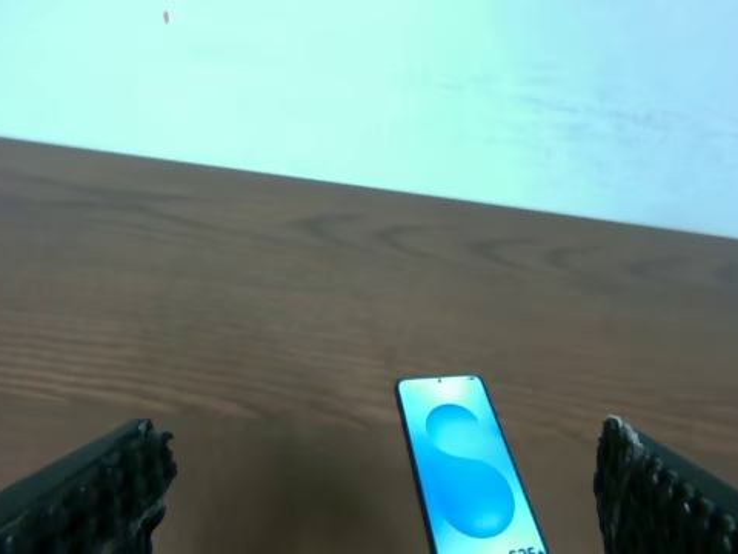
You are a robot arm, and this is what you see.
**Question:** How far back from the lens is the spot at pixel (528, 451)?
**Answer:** 38.0 cm

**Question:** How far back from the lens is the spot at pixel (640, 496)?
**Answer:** 8.0 cm

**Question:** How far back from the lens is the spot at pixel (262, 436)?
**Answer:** 36.2 cm

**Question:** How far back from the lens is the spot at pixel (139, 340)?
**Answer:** 41.2 cm

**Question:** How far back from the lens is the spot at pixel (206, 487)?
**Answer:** 33.0 cm

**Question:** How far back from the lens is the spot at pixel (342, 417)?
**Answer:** 38.2 cm

